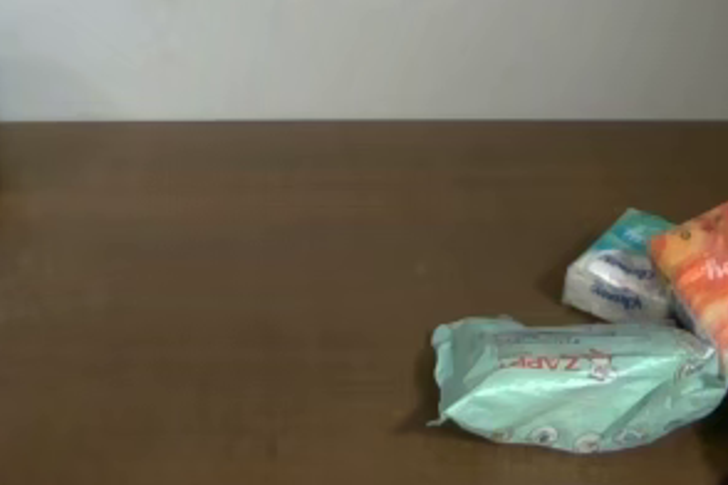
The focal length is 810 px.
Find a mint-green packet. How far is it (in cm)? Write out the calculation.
Position in the image: (578, 389)
Edges: (437, 379), (724, 394)
Size in pixels = sqrt((724 - 437)^2 + (394 - 379)^2) = 287 px
True size ≈ 11.0 cm
Depth = focal length * true size / size in pixels = 810 * 11.0 / 287 = 31.0 cm
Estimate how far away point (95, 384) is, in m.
0.367
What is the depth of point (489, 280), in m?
0.439
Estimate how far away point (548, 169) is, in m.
0.560
